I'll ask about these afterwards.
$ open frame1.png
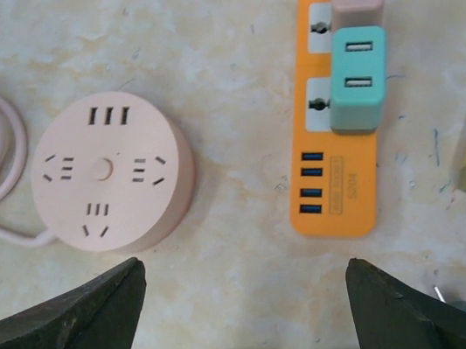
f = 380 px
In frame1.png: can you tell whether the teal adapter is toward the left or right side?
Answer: right
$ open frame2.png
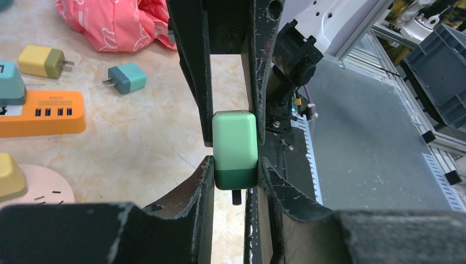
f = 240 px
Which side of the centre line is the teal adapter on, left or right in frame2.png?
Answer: left
